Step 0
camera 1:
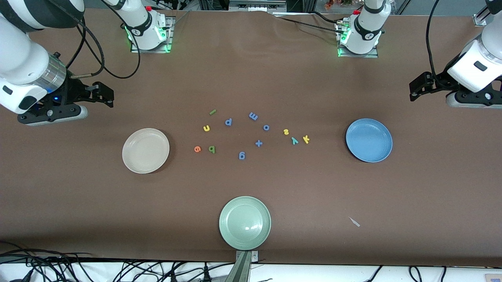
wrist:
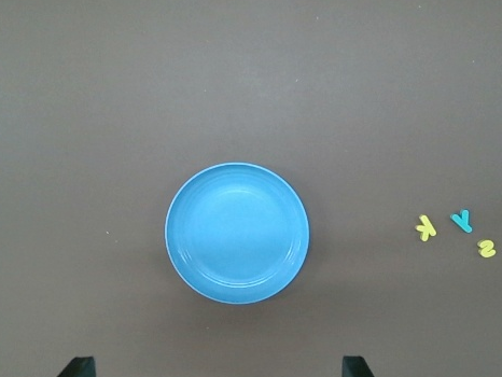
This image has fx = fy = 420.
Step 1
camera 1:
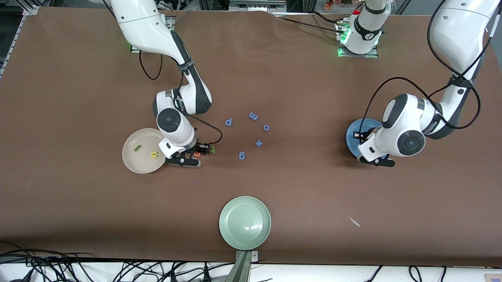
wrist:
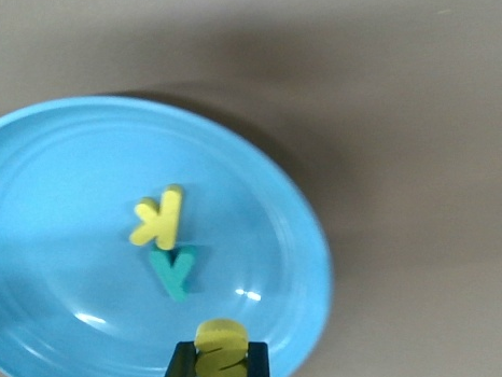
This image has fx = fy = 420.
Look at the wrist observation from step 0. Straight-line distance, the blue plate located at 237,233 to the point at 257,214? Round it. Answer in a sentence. The real-world distance between the blue plate located at 237,233 and the point at 257,214 is approximately 4 cm.
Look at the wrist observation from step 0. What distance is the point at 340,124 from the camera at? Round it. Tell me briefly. The camera depth at the point at 340,124 is 58 cm.
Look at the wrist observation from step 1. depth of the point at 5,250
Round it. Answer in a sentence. The distance between the lens and the point at 5,250 is 21 cm.
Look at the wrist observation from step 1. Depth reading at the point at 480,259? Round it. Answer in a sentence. The camera is separated from the point at 480,259 by 23 cm.
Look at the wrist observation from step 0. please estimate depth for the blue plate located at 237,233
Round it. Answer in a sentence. Judging by eye, the blue plate located at 237,233 is 59 cm from the camera.
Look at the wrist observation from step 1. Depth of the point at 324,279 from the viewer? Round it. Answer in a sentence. The camera sees the point at 324,279 at a depth of 20 cm.
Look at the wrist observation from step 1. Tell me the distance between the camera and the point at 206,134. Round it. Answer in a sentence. From the lens, the point at 206,134 is about 18 cm away.
